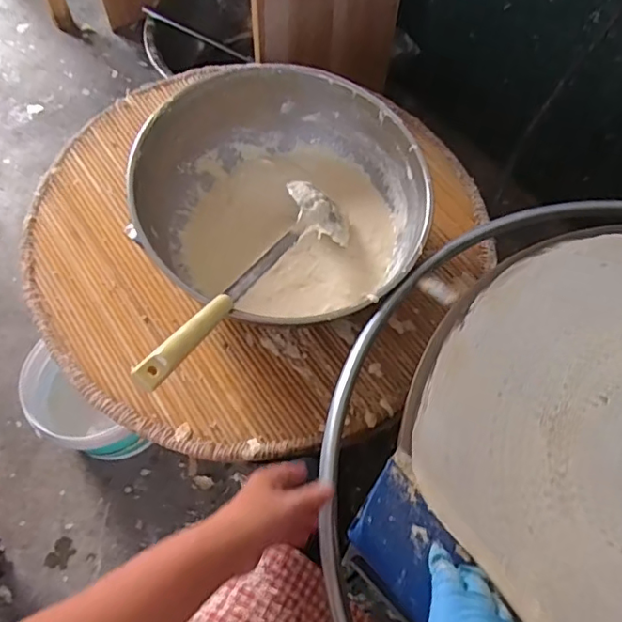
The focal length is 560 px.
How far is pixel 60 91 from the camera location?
4.761 ft

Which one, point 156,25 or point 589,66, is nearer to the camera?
point 589,66

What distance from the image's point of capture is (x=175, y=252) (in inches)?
27.95

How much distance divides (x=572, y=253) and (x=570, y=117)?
69.0 cm

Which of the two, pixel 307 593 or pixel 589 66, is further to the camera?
pixel 589 66

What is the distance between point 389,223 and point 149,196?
309mm

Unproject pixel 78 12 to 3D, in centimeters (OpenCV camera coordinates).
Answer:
(-64.2, -82.3, 153.5)

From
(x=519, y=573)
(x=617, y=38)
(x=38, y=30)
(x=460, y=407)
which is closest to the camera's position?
(x=519, y=573)

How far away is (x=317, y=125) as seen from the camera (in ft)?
2.55

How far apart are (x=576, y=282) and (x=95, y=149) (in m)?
0.68

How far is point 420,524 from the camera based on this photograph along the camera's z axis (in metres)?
0.43

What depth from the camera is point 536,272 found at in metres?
0.59

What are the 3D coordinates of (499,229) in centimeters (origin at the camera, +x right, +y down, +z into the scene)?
(22.8, -9.8, 67.4)

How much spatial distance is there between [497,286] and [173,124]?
426 millimetres

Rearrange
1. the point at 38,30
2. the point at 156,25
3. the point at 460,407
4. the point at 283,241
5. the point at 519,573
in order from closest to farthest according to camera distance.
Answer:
the point at 519,573, the point at 460,407, the point at 283,241, the point at 156,25, the point at 38,30

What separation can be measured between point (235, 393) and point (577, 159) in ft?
3.10

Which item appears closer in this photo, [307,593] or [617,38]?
[307,593]

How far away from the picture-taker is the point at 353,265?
71.7 centimetres

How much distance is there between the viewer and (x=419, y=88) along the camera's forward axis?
1474 millimetres

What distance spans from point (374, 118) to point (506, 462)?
1.515ft

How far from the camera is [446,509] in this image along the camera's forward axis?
0.47 m

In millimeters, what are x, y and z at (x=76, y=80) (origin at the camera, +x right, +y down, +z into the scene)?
(-620, -610, 1472)

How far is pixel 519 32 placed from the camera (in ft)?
3.79
